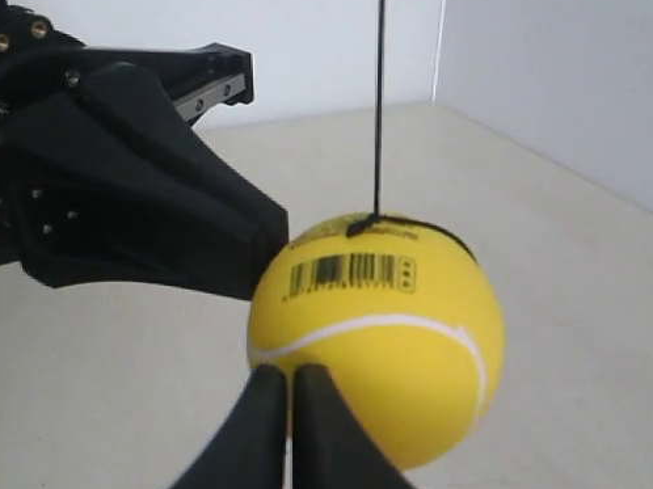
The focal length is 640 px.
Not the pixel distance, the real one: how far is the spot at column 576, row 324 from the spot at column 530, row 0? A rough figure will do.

42cm

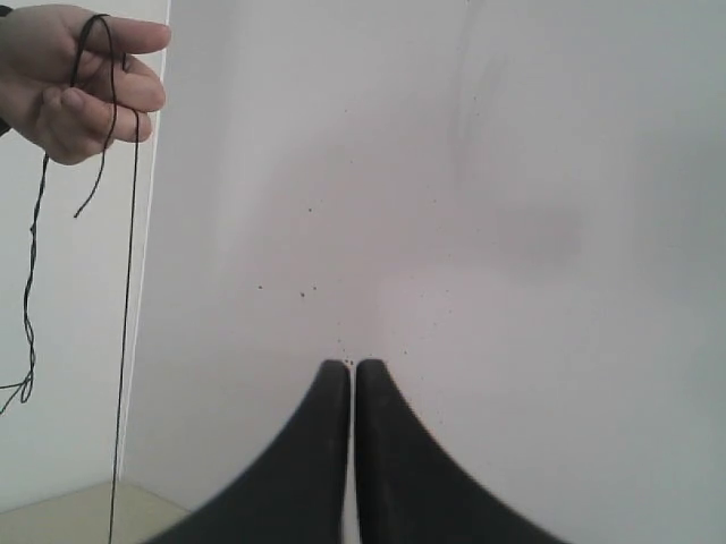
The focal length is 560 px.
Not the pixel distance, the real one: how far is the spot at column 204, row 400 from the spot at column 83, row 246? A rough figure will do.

34cm

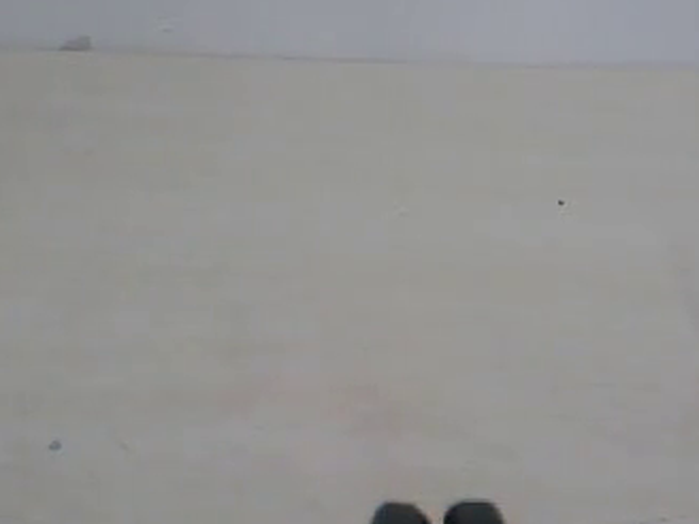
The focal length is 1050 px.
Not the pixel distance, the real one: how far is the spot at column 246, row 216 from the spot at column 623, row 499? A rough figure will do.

23cm

